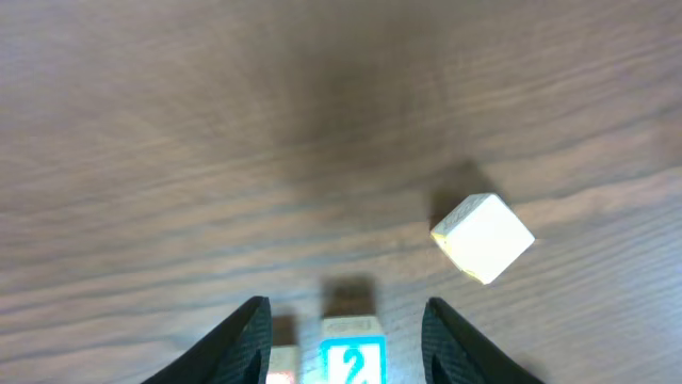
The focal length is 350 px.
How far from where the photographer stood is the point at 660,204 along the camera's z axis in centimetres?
19.4

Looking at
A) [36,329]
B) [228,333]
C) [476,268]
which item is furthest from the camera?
[36,329]

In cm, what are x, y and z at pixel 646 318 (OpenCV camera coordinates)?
(16.9, 7.0, 19.1)

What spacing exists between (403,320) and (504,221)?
2.95 inches

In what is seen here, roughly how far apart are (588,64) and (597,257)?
0.110 meters

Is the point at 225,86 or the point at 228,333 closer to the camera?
the point at 228,333

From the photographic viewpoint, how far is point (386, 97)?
19.2 cm

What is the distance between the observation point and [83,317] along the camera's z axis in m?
0.181

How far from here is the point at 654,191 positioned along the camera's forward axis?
7.65 inches

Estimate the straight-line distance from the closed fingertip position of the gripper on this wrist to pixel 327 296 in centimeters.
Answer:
9.3

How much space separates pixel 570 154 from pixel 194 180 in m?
0.209

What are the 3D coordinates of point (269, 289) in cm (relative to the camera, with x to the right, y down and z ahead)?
(-4.0, 5.2, 18.5)

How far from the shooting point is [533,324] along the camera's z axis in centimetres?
18.9

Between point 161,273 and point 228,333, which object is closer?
point 228,333

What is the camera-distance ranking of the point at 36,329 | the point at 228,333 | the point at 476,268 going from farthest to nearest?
the point at 36,329 > the point at 476,268 > the point at 228,333

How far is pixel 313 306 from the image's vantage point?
0.607 feet

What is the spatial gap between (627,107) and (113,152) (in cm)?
28.8

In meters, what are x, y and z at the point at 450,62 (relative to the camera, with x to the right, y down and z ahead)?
(0.060, -0.073, 0.194)

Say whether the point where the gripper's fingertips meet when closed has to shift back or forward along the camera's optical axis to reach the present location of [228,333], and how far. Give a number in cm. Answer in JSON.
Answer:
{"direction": "back", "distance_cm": 2.4}

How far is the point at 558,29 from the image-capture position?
197 millimetres

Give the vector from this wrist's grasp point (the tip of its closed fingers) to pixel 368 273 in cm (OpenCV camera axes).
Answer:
(1.4, 1.0, 9.2)

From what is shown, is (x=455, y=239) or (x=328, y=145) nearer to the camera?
(x=455, y=239)

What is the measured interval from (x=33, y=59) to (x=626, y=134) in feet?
1.091

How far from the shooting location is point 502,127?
193 mm

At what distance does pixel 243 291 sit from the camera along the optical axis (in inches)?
7.25

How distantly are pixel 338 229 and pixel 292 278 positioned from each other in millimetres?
36

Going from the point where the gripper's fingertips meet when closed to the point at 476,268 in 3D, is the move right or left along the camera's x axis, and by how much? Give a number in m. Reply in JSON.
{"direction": "right", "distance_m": 0.062}
